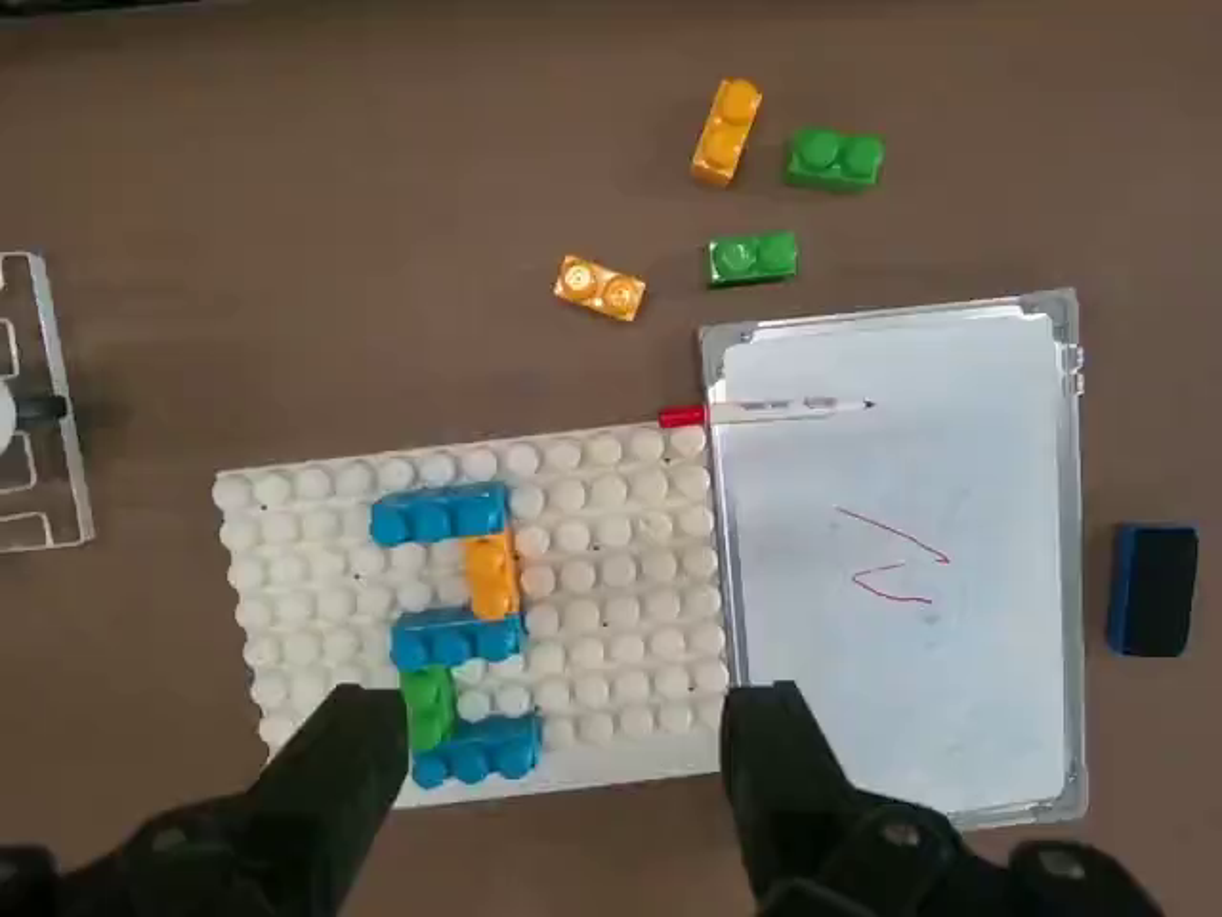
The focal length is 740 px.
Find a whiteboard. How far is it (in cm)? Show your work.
Location: (892, 545)
Endpoints: (729, 575), (1064, 555)
Size in pixels = √((1064 − 729)² + (575 − 555)²) = 336 px
True size ≈ 27.5 cm
Depth = focal length × true size ÷ size in pixels = 740 × 27.5 ÷ 336 = 60.6 cm
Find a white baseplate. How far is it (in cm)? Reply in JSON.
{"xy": [621, 667], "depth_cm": 58.3}
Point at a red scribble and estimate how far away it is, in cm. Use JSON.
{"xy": [850, 514], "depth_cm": 58.1}
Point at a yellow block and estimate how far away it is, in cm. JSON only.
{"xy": [736, 104], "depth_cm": 50.8}
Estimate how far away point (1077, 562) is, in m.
0.60
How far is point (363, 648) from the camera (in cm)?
57.8
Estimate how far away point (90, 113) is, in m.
0.55
